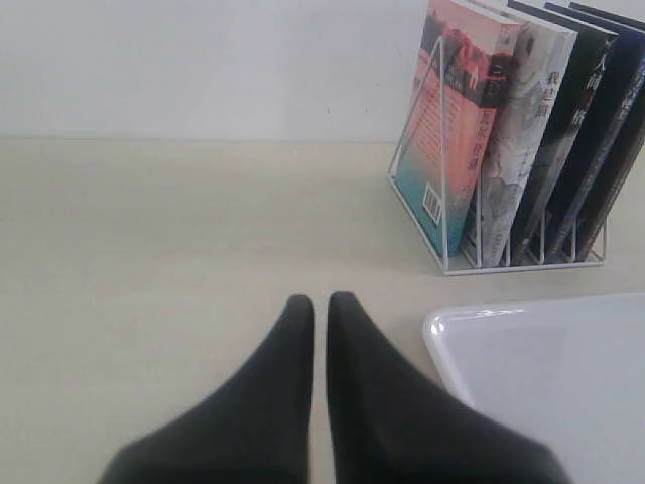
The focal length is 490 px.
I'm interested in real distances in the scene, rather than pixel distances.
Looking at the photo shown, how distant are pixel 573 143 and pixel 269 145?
1.239 ft

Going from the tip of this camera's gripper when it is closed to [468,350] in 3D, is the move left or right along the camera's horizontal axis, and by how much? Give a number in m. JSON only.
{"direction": "right", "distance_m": 0.106}

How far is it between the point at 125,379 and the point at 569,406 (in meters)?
0.29

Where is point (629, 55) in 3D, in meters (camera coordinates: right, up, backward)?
(0.233, 0.123, -0.377)

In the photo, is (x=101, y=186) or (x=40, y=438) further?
(x=101, y=186)

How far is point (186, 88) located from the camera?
629 millimetres

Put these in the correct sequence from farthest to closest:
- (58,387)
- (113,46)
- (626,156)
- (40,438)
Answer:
(113,46), (626,156), (58,387), (40,438)

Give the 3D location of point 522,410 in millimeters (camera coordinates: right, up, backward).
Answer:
(131, -124, -325)

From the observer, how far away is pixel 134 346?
358 millimetres

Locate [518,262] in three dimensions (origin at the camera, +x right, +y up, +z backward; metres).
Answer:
(0.184, -0.040, -0.462)

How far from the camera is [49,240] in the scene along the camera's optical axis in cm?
45.8

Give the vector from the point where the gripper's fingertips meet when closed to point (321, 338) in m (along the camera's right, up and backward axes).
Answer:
(0.000, -0.057, -0.253)

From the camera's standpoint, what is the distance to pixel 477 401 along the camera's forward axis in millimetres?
328

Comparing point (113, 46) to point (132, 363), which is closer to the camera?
point (132, 363)

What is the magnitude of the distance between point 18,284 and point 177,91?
12.48 inches

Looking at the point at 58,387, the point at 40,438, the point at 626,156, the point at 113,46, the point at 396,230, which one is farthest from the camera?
the point at 113,46

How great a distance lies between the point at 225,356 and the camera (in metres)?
0.35

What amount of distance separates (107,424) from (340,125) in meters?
0.48

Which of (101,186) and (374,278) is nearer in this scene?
(374,278)

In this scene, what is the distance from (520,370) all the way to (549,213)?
16.1cm

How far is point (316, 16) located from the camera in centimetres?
59.8

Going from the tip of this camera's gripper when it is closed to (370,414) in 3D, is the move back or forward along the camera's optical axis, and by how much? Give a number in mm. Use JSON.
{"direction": "back", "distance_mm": 53}

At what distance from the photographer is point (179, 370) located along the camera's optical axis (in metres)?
0.34

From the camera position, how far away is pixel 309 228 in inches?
19.67

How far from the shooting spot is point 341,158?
0.64m

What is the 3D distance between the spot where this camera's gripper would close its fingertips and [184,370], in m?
0.25

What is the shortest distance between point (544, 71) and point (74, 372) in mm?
378
